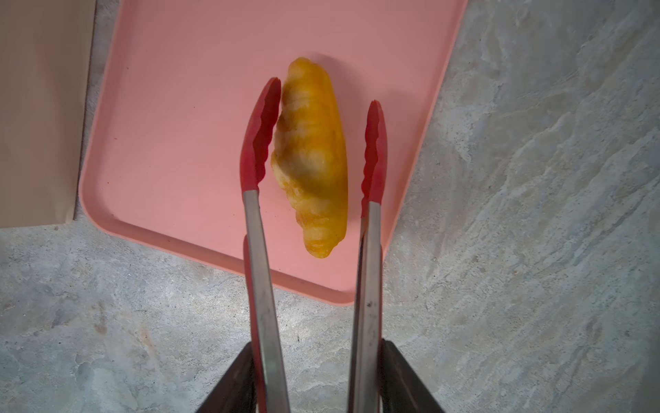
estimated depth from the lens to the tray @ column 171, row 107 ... 20.3 centimeters
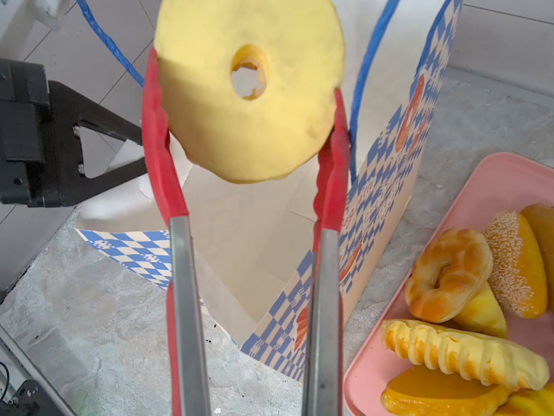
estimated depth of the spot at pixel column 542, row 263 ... 35.2 centimeters
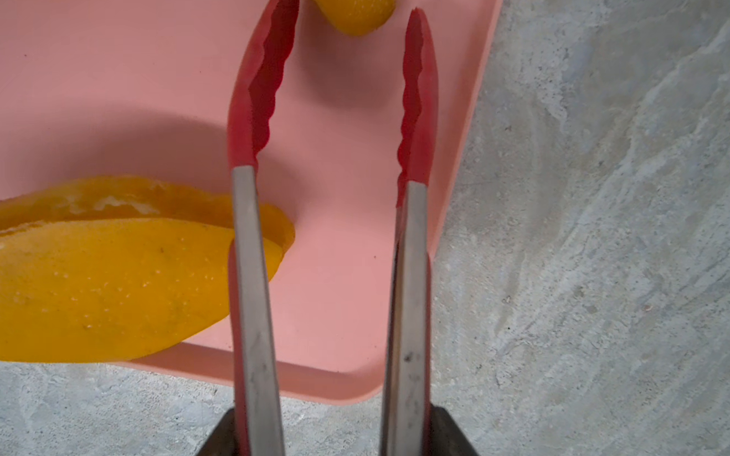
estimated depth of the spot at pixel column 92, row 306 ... 12.8 centimeters
